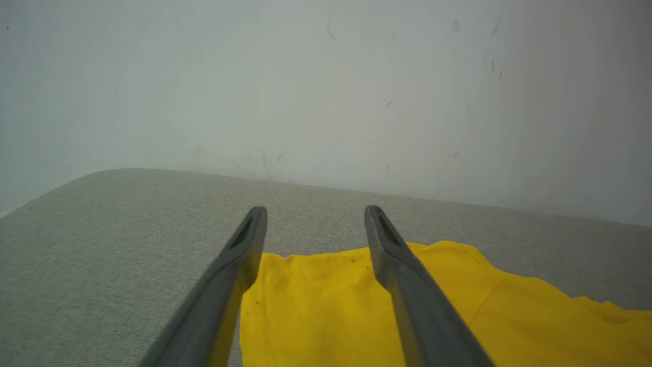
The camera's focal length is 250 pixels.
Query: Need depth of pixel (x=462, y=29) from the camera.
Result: It's roughly 40.0 cm from the lens.
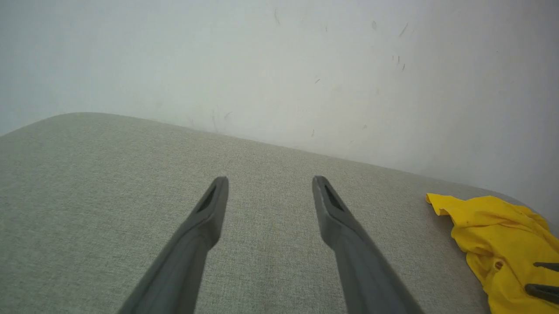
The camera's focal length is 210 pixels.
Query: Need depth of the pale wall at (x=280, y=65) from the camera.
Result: It's roughly 49.2 cm from the lens.
